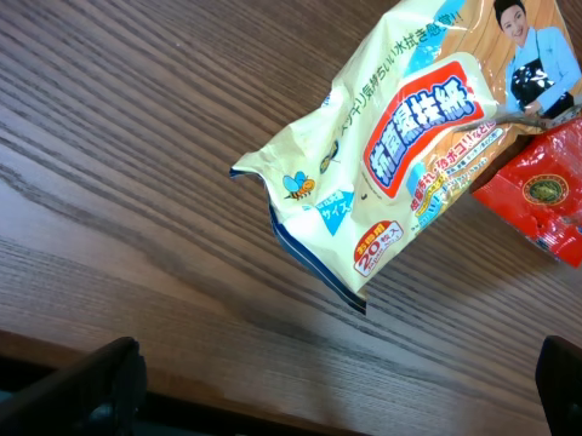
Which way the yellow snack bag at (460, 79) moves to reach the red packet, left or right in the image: right.
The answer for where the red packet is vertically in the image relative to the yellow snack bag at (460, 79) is down.
